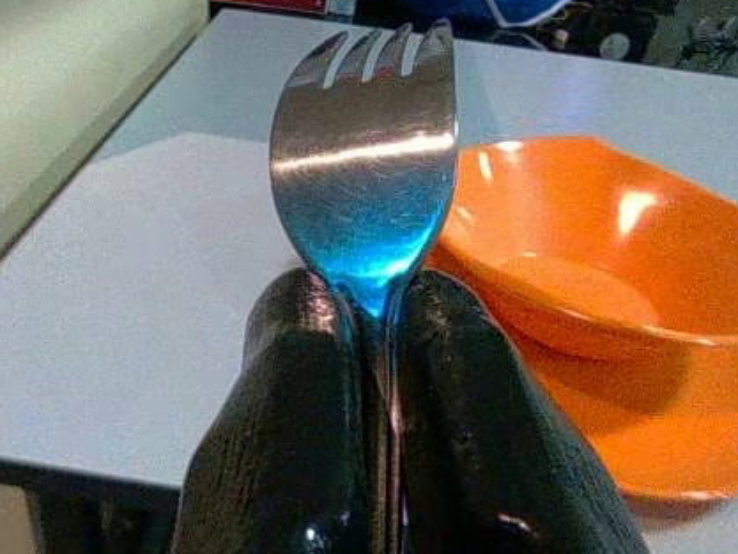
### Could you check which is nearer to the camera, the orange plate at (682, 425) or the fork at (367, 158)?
The nearer one is the fork.

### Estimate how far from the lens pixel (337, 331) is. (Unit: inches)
Its depth is about 3.3 inches.

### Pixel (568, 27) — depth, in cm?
Somewhere near 105.3 centimeters.

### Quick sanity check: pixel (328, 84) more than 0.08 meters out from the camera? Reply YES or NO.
YES.

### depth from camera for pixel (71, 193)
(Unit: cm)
Close to 40.0 centimeters.

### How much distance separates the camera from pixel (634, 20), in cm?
Depth: 109.2 centimeters.

